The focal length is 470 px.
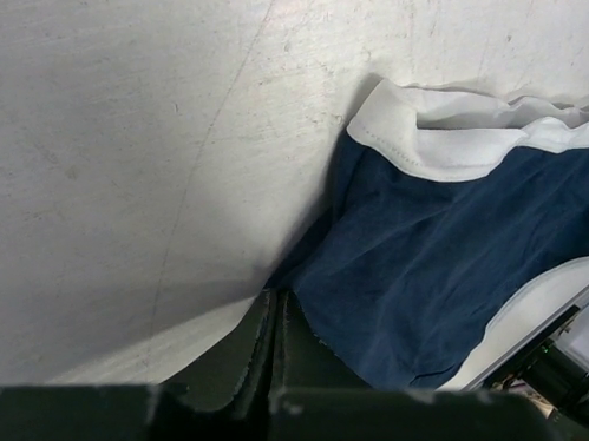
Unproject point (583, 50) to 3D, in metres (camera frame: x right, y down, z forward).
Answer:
(0.123, -0.073, 0.199)

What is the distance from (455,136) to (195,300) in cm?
9.2

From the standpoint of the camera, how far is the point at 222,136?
0.361ft

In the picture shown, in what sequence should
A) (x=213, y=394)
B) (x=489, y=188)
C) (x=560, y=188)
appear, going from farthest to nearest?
(x=560, y=188)
(x=489, y=188)
(x=213, y=394)

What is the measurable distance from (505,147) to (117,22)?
124 mm

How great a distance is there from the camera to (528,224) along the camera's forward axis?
10.28 inches

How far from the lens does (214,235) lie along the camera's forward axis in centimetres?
12.7

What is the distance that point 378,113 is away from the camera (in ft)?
0.43

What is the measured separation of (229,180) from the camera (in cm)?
11.9

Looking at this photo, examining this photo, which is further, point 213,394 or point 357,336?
point 357,336

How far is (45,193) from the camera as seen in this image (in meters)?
0.09

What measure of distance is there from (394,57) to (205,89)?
0.191 ft

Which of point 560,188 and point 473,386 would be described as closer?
point 560,188

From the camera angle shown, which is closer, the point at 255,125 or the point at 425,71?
the point at 255,125

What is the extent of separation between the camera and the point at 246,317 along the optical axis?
116 millimetres

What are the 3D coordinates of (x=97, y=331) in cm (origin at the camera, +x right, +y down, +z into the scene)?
(-5.2, 2.9, 12.0)

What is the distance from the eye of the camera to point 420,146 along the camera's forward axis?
13.6 centimetres

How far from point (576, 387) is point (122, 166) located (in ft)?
2.03

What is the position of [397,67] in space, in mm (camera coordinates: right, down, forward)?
(29, -43, 134)

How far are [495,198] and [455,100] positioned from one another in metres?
0.08

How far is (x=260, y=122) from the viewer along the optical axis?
0.12 meters

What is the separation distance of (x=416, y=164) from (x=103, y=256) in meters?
0.09

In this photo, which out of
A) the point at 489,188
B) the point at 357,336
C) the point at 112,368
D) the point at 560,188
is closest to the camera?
the point at 112,368
